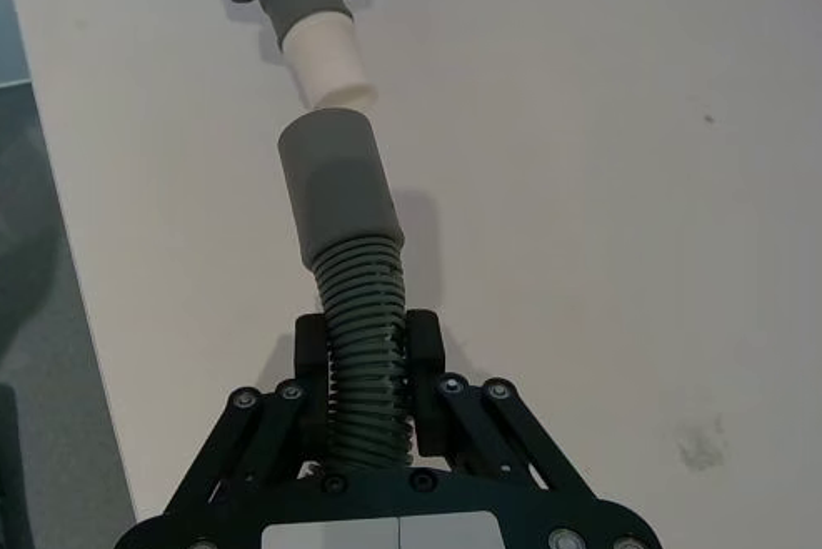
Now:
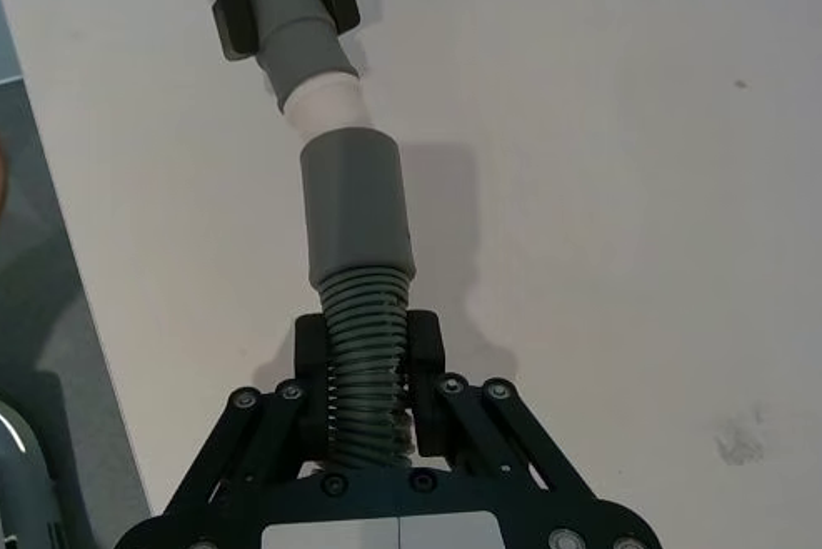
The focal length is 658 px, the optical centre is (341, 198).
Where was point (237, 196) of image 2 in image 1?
[228, 187]
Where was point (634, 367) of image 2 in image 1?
[603, 373]
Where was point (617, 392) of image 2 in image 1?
[586, 396]
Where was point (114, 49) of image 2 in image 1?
[115, 41]
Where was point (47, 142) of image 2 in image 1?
[44, 124]
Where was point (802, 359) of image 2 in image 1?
[760, 374]
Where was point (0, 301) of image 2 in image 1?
out of view
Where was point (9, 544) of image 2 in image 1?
out of view
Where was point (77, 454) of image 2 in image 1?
[27, 472]
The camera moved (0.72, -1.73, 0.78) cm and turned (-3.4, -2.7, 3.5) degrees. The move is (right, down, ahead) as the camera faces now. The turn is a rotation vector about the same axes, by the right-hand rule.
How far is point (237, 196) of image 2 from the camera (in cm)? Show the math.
Same point in image 1: (228, 187)
Lens distortion: small
Corrected for the turn = (228, 187) rotated by (3.4, 2.7, -3.5) degrees = (258, 154)
Shift in y = 154 - 196 = -42 px
Pixels from centre = 154 - 198 = -44 px
Depth = (focal length × move down - pixels from centre × move ahead) / shift = (658 × (-1.73) - (-44) × 0.78) / (-42) = (-1138.34 - (-34.32)) / (-42) = -1104.02 / (-42) = 26.3 cm
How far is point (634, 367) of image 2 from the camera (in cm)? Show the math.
Same point in image 1: (603, 373)
Lens distortion: small
Corrected for the turn = (603, 373) rotated by (3.4, 2.7, -3.5) degrees = (645, 318)
Shift in y = 318 - 367 = -49 px
Pixels from centre = 318 - 198 = 120 px
Depth = (focal length × move down - pixels from centre × move ahead) / shift = (658 × (-1.73) - 120 × 0.78) / (-49) = (-1138.34 - 93.6) / (-49) = -1231.94 / (-49) = 25.1 cm
